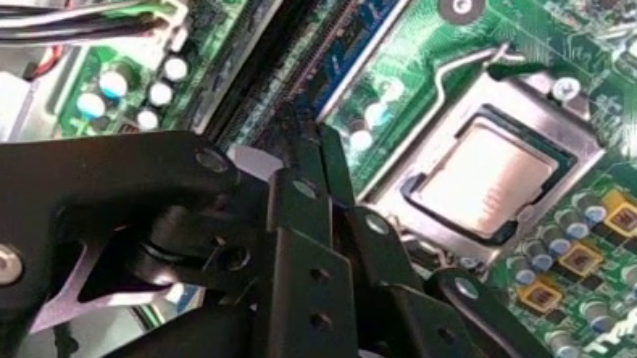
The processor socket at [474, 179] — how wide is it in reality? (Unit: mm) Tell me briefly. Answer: About 56 mm, judging by the image.
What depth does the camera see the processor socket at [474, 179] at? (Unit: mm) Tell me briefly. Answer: Somewhere near 189 mm.
